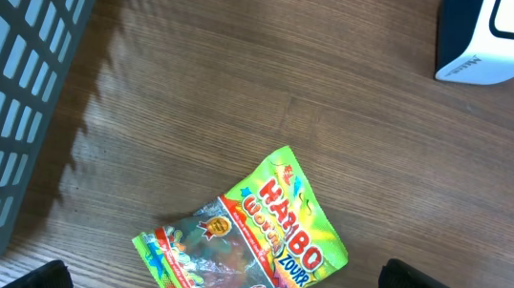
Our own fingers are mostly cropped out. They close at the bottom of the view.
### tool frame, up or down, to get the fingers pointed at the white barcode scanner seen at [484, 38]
Up.

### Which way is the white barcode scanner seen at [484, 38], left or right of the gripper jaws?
Right.

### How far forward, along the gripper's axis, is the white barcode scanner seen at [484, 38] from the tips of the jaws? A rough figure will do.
About 25 centimetres.

